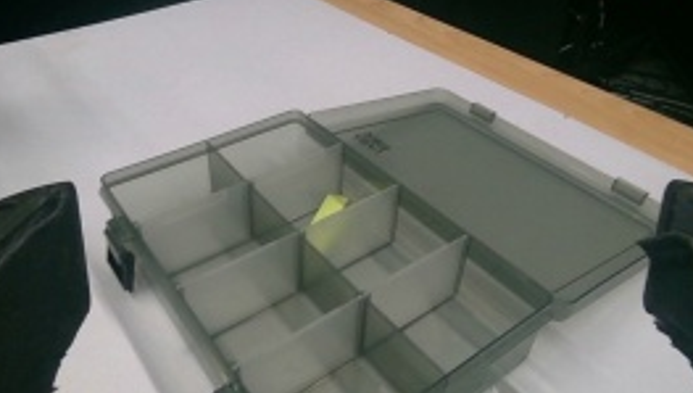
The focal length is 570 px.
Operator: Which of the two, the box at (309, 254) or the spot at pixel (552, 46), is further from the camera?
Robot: spot at pixel (552, 46)
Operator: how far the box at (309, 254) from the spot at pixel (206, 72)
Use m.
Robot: 0.278
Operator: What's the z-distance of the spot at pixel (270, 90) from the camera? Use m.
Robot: 0.465
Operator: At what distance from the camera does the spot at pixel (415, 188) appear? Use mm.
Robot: 353
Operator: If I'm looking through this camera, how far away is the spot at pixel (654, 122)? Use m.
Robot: 0.481
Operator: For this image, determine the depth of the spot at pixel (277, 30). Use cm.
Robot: 56.5
